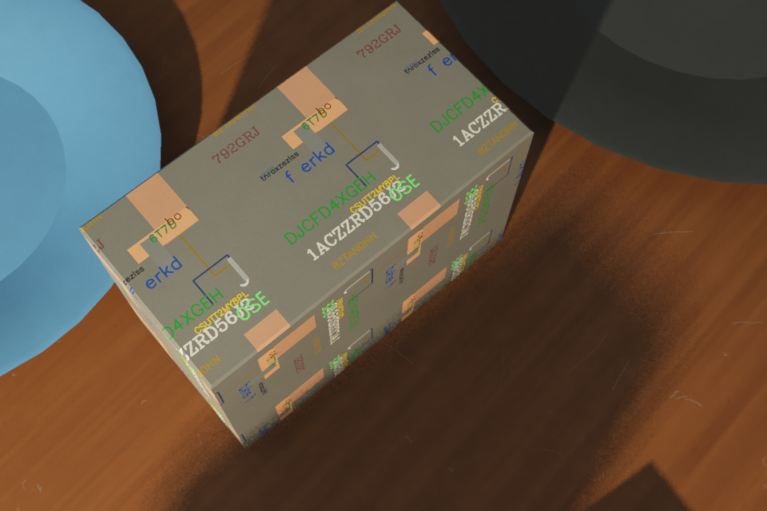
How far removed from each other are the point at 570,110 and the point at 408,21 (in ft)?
0.300

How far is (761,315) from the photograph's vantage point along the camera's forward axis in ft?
1.206

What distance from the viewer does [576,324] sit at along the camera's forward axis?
365mm

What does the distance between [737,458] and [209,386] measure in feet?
0.618

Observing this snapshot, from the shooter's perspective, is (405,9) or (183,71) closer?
(405,9)

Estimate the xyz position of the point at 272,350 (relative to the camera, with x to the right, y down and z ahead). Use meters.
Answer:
(-0.031, 0.027, 0.282)

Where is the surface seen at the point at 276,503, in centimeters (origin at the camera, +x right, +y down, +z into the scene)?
(-3.6, 8.3, 34.1)

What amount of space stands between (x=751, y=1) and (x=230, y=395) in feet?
0.893

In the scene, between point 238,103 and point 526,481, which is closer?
point 526,481

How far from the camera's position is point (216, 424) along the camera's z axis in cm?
35.0

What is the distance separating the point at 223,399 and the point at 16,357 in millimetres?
96

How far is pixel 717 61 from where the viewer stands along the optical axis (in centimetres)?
40.3

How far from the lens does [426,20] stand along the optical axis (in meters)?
0.413

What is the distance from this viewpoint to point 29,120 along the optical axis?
1.278ft

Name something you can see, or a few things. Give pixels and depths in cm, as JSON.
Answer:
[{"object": "box", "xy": [315, 219], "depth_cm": 28.8}]

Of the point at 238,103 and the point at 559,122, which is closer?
the point at 559,122

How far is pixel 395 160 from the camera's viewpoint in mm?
295

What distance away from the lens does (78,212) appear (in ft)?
1.216
